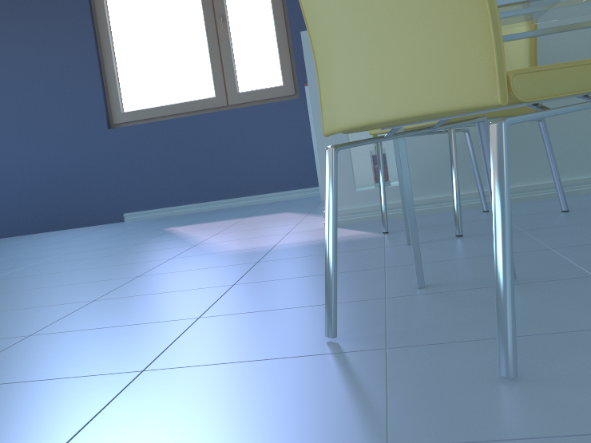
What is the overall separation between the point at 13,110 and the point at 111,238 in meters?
2.05

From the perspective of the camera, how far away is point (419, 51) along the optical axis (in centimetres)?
94

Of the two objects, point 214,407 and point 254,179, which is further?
point 254,179

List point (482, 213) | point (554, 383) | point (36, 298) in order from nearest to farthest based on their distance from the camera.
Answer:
point (554, 383) < point (36, 298) < point (482, 213)

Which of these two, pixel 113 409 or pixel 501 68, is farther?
pixel 113 409

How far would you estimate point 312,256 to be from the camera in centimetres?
214

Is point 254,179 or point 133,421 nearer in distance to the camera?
point 133,421

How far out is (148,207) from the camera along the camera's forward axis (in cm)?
529

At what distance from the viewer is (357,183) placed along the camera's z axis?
3.24m

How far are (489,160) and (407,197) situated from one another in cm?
18

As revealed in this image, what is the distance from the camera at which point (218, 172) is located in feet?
17.0

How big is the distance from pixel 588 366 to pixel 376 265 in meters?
0.95

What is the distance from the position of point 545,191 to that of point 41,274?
1.95 m

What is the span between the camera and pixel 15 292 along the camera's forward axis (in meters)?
2.25

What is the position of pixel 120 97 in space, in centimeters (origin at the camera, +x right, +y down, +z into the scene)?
(-133, -94, 531)

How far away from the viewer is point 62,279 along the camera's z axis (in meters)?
2.41

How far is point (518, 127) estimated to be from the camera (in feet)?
9.15

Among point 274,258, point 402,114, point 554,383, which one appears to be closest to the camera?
point 554,383

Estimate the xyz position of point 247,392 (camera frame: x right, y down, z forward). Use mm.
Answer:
(-66, 230, 962)

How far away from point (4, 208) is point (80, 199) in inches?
25.3

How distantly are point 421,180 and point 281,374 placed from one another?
6.38 ft

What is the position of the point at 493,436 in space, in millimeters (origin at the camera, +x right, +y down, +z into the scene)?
(197, 214, 729)

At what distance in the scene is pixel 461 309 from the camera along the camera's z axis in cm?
126
